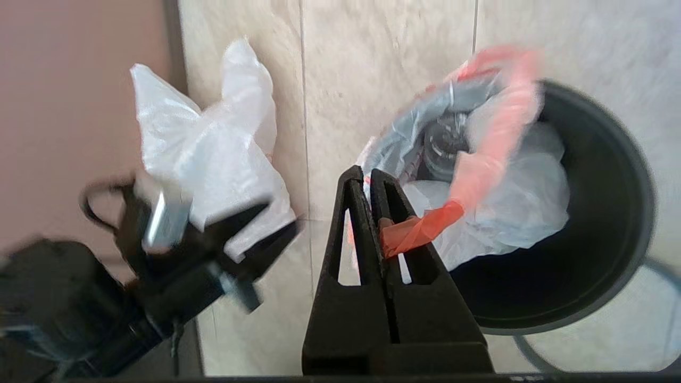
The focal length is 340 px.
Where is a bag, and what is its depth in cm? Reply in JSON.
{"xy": [209, 147], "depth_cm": 58.9}
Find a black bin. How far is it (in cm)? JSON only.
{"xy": [533, 289], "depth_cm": 37.5}
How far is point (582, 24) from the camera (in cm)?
45.0
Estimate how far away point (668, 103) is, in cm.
43.5
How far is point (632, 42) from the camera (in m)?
0.433
